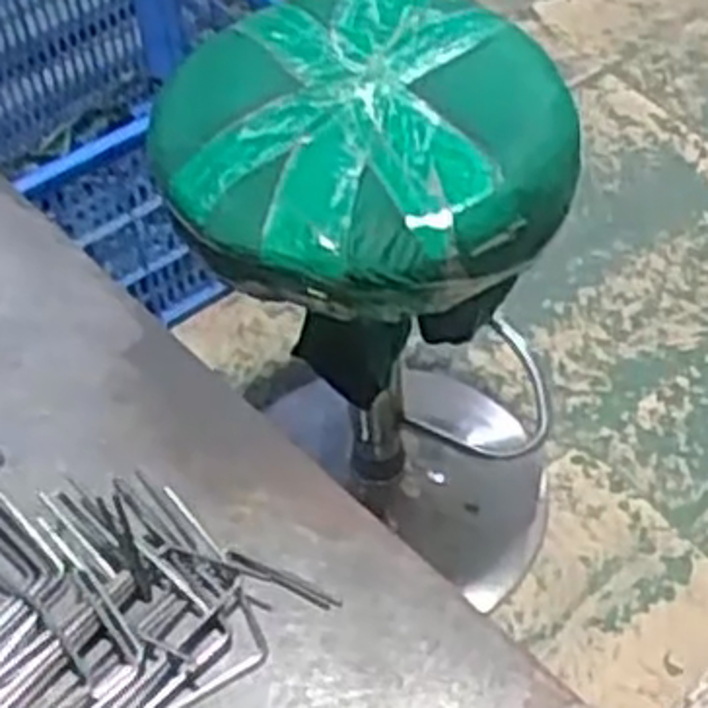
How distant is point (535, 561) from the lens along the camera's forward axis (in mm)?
1398

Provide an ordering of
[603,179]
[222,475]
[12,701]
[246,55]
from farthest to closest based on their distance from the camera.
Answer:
[603,179] → [246,55] → [222,475] → [12,701]

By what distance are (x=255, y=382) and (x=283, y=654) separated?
101.7 cm

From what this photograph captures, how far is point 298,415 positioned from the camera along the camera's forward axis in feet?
5.03

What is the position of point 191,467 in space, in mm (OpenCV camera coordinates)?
(-79, 56, 642)

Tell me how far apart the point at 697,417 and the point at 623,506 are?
15.8 cm

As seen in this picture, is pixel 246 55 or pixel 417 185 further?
pixel 246 55

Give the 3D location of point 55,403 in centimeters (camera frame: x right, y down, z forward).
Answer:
(-15.0, 2.5, 67.0)

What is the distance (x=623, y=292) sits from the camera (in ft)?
5.30

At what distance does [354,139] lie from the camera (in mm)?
990

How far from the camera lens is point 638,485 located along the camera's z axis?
1440mm

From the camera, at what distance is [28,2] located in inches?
65.72

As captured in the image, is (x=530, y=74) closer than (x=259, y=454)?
No

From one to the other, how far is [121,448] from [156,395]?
41 millimetres

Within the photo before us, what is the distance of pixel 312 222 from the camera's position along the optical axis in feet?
3.13

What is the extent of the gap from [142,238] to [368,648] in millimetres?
1045

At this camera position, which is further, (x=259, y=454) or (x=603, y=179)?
(x=603, y=179)

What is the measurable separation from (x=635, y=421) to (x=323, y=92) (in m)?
0.65

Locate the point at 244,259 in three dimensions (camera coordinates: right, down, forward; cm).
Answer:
(-8.0, -6.9, 96.0)

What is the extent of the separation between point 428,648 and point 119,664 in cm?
13.3

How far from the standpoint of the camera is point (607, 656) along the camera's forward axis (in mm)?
1312

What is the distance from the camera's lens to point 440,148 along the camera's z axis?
0.98 m

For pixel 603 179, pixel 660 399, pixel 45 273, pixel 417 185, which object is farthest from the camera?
pixel 603 179
